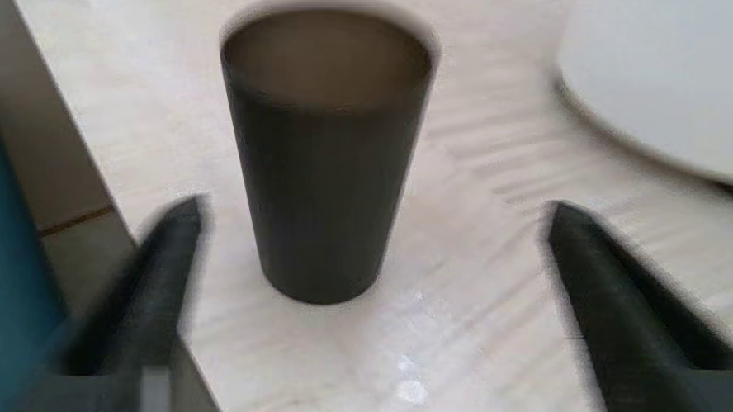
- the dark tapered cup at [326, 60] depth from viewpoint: 22 centimetres
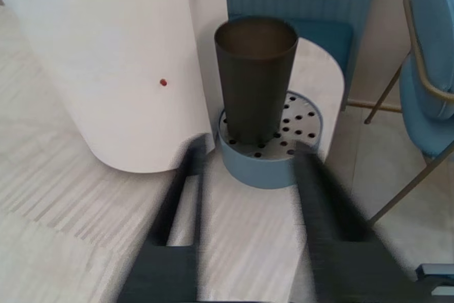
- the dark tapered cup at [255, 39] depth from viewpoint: 34 centimetres
